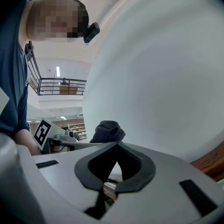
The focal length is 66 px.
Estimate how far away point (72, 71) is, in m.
3.139
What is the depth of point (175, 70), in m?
0.140
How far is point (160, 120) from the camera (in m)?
0.190
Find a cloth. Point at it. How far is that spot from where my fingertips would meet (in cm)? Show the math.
Where the fingertips would meet: pixel (115, 142), depth ~ 10.7 cm
Cloth: pixel (107, 130), depth ~ 14.1 cm
Forward = object depth - fingertip depth = 14.1 - 10.7 = 3.4 cm
Right of the fingertips ~ -2.1 cm
Down from the fingertips ~ -1.1 cm
Straight-line distance = sqrt(forward**2 + right**2 + down**2) = sqrt(3.4**2 + (-2.1)**2 + (-1.1)**2) = 4.1 cm
